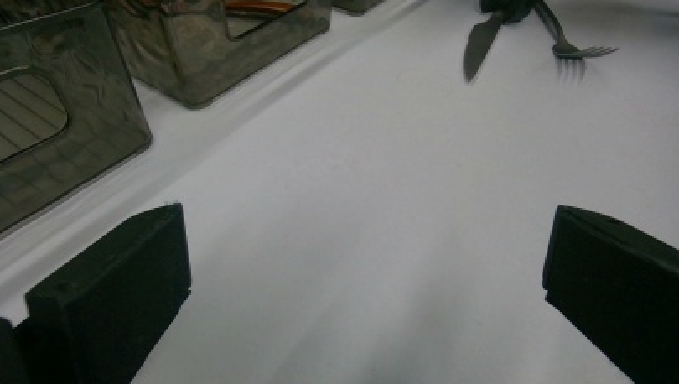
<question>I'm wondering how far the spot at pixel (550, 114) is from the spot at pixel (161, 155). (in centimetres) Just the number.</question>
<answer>24.9</answer>
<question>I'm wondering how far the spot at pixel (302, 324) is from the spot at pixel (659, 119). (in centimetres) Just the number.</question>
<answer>27.8</answer>
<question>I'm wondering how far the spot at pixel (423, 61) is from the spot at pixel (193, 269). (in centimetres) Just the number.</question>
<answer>22.6</answer>
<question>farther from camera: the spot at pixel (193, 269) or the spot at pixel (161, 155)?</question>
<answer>spot at pixel (161, 155)</answer>
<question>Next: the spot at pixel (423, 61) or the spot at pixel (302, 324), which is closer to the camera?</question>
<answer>spot at pixel (302, 324)</answer>
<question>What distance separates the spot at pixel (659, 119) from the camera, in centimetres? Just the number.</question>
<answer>25.2</answer>
